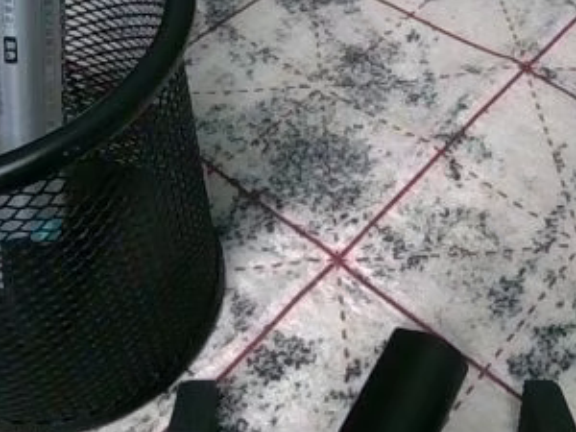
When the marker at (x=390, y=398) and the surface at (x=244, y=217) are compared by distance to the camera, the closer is the marker at (x=390, y=398).
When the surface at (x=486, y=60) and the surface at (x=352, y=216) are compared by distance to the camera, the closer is the surface at (x=352, y=216).
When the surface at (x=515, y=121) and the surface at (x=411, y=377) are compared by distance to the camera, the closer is the surface at (x=411, y=377).
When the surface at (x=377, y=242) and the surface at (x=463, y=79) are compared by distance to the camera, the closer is the surface at (x=377, y=242).
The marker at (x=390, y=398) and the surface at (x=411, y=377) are 0.007 metres apart.
